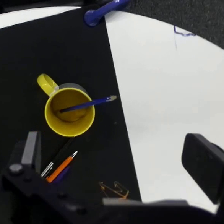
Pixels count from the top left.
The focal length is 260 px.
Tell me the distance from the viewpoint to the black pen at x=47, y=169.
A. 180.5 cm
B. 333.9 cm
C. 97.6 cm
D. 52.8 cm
D

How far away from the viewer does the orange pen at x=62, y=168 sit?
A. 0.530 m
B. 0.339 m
A

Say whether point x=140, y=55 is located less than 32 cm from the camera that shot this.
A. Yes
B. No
B

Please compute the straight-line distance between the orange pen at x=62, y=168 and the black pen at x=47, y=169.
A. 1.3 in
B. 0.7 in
A

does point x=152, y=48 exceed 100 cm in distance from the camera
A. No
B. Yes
A

